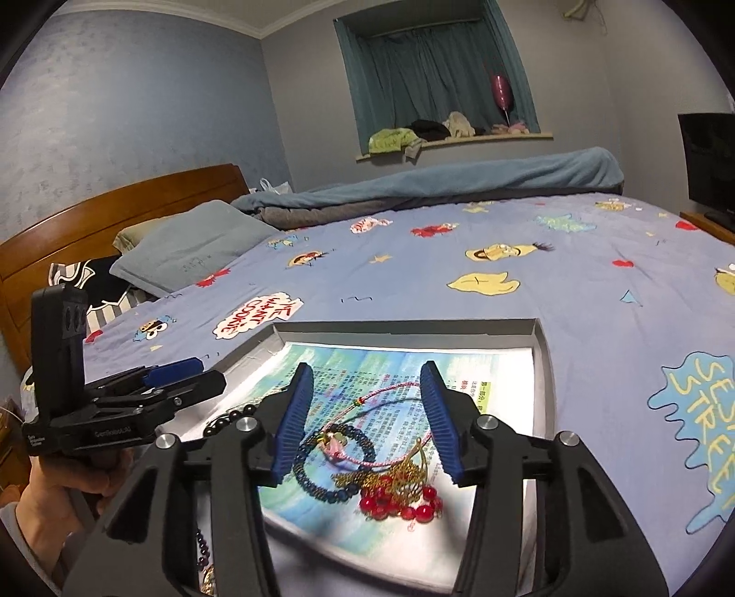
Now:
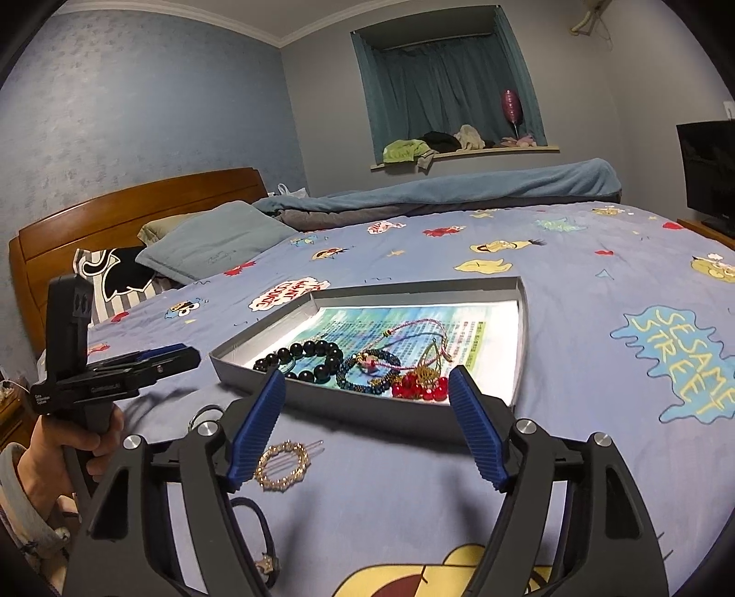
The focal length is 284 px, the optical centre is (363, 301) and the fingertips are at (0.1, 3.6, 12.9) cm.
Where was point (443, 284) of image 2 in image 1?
[436, 324]
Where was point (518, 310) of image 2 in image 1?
[533, 363]
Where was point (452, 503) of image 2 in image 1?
out of view
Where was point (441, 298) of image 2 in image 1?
[432, 342]
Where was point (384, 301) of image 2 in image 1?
[360, 341]
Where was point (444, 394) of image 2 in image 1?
[430, 517]
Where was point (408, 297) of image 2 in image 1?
[391, 338]
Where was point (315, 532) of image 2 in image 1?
out of view
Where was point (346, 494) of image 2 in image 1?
out of view
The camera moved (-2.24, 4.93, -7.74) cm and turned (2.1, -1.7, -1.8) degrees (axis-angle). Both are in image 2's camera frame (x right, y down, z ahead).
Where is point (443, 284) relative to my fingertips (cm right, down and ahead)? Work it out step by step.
In image 1: (436, 324)
Lens distortion: small
Corrected for the turn = (436, 324) rotated by (-2.1, 1.7, 1.8) degrees = (444, 337)
Shift in y = 337 - 284 = 53 px
Pixels from centre = 337 - 301 = 36 px
Depth = (focal length * move down - pixels from centre * move ahead) / shift = (284 * 4.93 - 36 * (-7.74)) / 53 = (1400.12 - (-278.64)) / 53 = 1678.76 / 53 = 31.7 cm
Right of the camera ≈ 9.2 cm
Down from the camera ≈ -2.0 cm
Offset = (right, down, depth) - fingertips = (9.2, -2.0, 31.7) - (0.1, 3.6, 12.9) = (9.1, -5.6, 18.8) cm
Between the fingers? no
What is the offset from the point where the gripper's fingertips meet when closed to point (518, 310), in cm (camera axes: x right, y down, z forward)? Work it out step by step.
In image 1: (533, 363)
Lens distortion: too large to triangulate
Estimated depth ≈ 25.4 cm
Right of the camera ≈ 15.5 cm
Down from the camera ≈ 0.9 cm
Offset = (right, down, depth) - fingertips = (15.5, 0.9, 25.4) - (0.1, 3.6, 12.9) = (15.4, -2.7, 12.5) cm
Between the fingers? no
